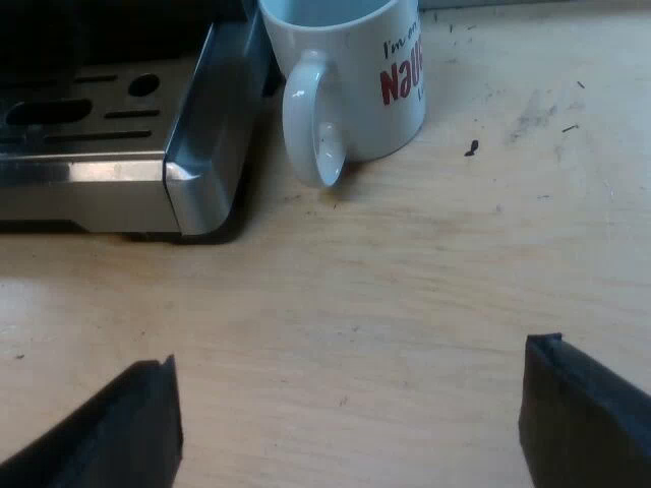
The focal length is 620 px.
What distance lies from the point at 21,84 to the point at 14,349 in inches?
6.41

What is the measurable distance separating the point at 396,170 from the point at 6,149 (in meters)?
0.220

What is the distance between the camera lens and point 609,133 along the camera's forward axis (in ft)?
1.141

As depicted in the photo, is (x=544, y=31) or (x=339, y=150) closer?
(x=339, y=150)

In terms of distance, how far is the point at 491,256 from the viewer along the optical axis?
1.039 ft

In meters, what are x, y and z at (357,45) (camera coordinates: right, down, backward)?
(0.011, -0.101, -0.301)

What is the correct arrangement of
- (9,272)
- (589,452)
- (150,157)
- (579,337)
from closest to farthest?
(589,452), (579,337), (150,157), (9,272)

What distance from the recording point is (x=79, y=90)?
369mm

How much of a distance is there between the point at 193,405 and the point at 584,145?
0.249 meters

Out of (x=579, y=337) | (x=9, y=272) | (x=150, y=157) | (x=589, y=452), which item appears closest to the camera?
(x=589, y=452)

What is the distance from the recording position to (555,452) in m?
0.098

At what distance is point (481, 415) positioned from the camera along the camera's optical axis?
0.891ft

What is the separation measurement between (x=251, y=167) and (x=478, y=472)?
223 mm

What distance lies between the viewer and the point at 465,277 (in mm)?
313

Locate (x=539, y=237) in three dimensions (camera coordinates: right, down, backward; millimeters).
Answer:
(104, -9, -318)

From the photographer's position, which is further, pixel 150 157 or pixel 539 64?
pixel 539 64

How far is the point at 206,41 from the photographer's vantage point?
1.220 feet

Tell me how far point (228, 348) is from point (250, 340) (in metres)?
0.012

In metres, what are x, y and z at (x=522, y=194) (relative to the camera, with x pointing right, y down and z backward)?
(0.101, -0.033, -0.335)

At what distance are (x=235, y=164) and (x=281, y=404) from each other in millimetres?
139

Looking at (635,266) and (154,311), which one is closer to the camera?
(635,266)

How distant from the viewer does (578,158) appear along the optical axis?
34.2 centimetres

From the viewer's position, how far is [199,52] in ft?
1.206
